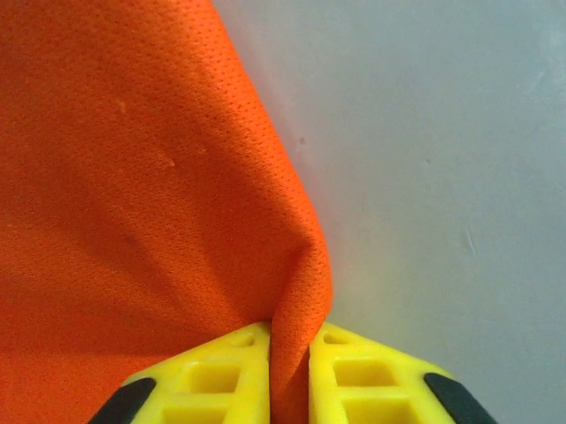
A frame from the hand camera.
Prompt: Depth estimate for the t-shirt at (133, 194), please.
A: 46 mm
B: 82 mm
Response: B

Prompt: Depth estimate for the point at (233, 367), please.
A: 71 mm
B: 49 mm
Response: A

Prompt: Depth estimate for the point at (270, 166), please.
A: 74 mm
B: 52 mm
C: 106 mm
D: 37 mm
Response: A

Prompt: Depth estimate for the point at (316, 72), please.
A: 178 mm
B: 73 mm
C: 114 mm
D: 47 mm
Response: B

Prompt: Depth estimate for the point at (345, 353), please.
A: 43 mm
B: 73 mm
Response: B

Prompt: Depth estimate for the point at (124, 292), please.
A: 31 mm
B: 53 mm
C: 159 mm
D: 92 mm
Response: D

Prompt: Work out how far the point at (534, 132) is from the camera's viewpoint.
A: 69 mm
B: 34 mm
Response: A

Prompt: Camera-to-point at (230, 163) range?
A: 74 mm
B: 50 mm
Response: A

